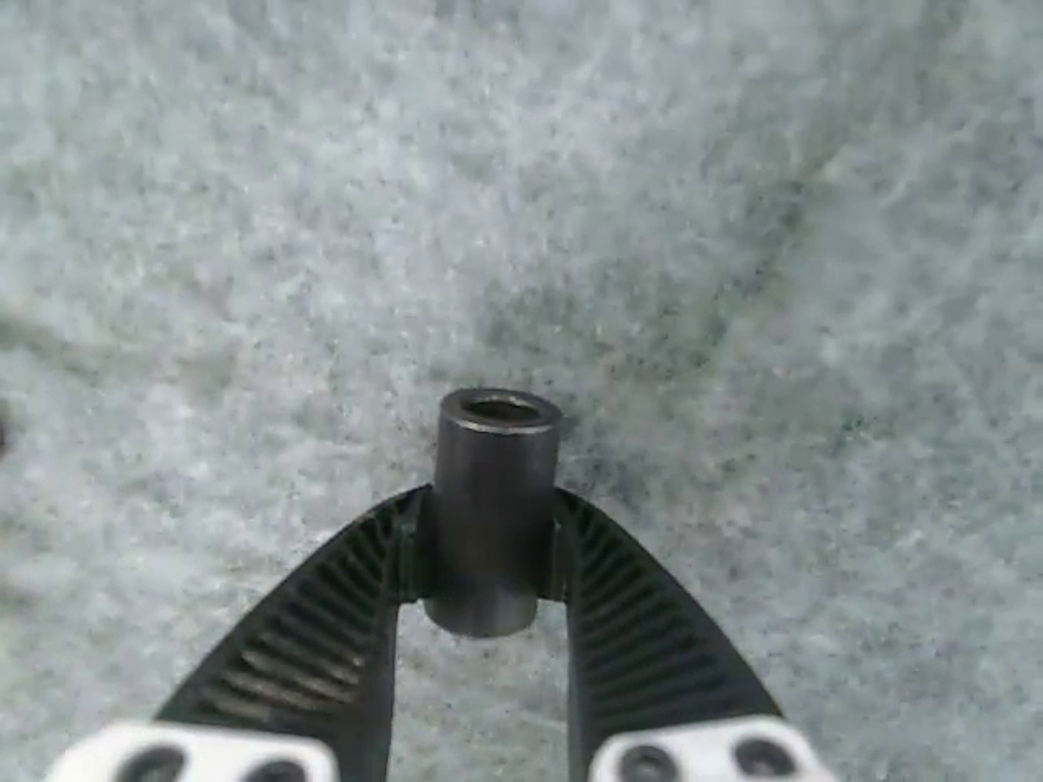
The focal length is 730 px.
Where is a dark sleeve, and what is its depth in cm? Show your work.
Location: (491, 491)
Endpoints: (484, 636), (501, 389)
Apparent span = √((501 - 484)² + (636 - 389)²) = 248 px
Actual span ≈ 3.9 cm
Distance = focal length · actual span / apparent span = 730 · 3.9 / 248 = 11.5 cm
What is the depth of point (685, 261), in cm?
12.0
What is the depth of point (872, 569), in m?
0.134
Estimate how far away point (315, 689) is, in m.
0.083
